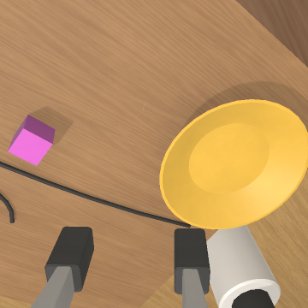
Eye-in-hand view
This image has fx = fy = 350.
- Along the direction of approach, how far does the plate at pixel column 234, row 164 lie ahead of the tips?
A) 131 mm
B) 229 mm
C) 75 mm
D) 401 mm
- B)
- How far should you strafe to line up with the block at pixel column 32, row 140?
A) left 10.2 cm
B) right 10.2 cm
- A)
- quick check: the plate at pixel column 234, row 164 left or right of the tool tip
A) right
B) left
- A)
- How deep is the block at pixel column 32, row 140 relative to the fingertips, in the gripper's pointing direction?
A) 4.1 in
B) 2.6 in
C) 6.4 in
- C)
